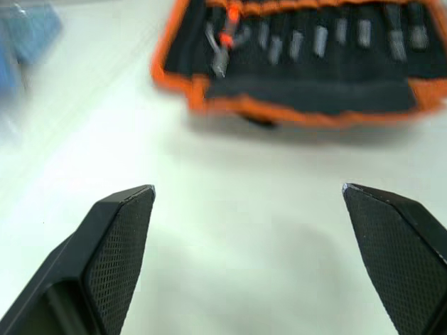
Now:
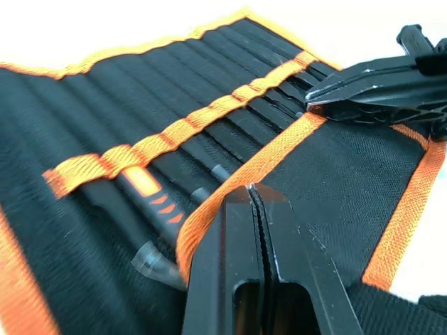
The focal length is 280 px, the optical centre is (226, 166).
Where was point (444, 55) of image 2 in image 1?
out of view
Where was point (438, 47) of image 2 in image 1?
out of view
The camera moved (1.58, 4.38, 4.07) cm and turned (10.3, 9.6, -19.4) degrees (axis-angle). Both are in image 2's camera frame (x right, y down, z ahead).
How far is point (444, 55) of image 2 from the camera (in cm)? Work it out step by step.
In image 1: out of view, so can't triangulate
Depth: about 13.0 cm
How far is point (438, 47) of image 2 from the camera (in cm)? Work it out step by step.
In image 1: out of view, so can't triangulate
Depth: about 13.9 cm
